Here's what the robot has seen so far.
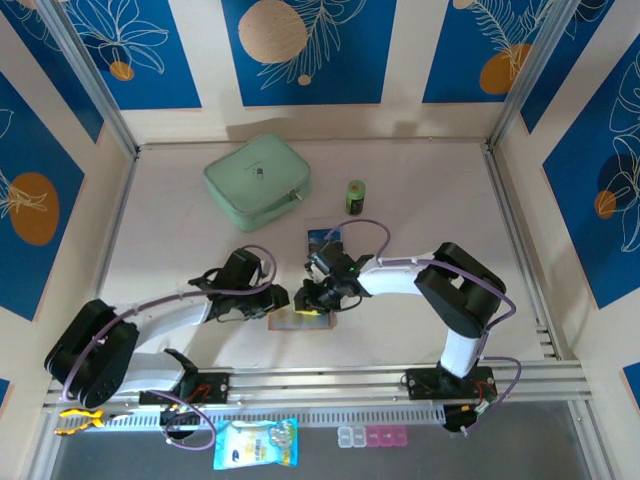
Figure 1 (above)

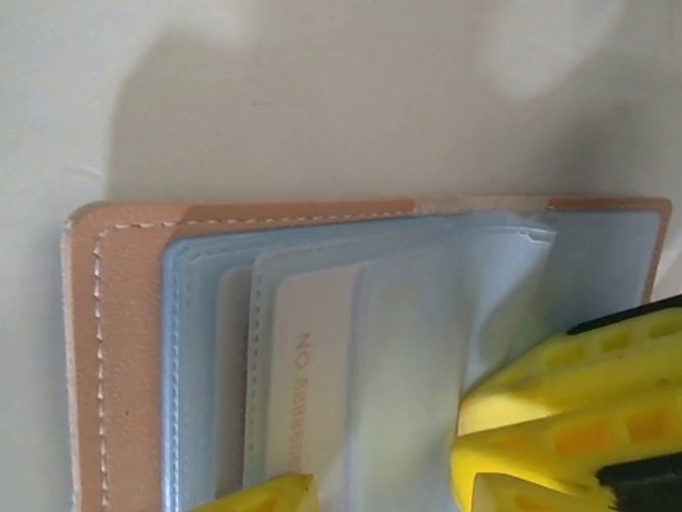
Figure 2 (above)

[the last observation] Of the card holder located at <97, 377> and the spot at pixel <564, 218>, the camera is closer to the card holder located at <97, 377>.
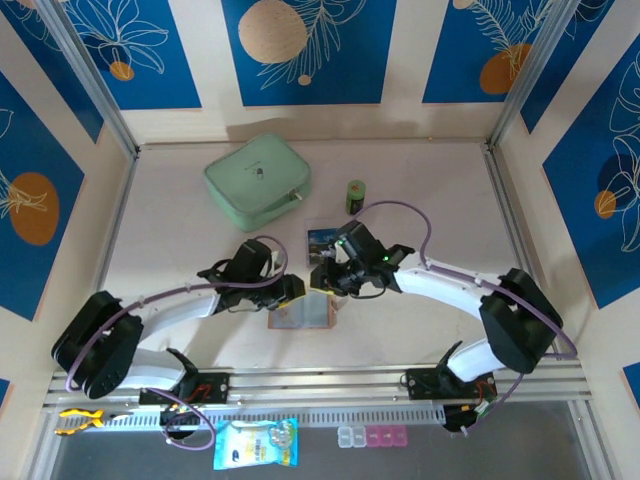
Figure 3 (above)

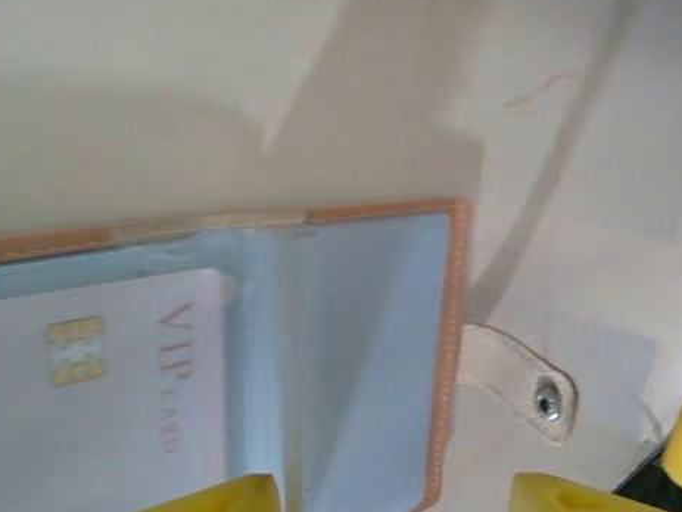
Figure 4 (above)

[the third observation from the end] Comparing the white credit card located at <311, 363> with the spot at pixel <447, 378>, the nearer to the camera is the white credit card located at <311, 363>.
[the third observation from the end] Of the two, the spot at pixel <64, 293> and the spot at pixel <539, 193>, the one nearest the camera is the spot at pixel <64, 293>.
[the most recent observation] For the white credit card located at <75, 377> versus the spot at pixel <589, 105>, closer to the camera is the white credit card located at <75, 377>.
